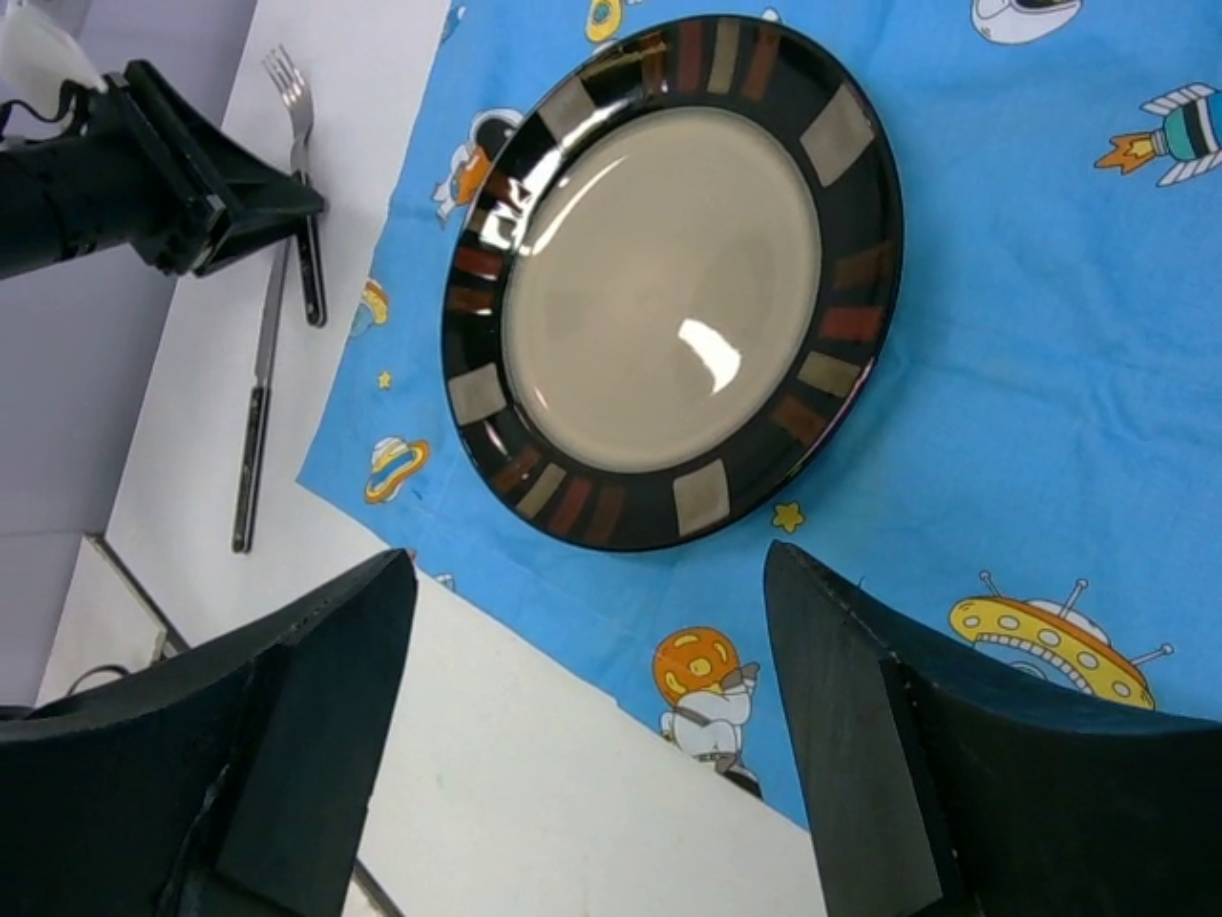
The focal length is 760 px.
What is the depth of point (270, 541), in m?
0.496
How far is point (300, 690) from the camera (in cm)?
9.5
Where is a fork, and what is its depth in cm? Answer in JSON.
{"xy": [291, 85], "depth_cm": 55.1}
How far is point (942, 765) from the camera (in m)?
0.069
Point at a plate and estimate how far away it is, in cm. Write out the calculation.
Pixel: (673, 287)
Opposite edges: (540, 527), (806, 39)
Size in the image = √((806 - 540)² + (527 - 39)²) = 556 px
Real size ≈ 21.8 cm
Distance from the camera = focal length · real size / size in the image = 760 · 21.8 / 556 = 29.8 cm
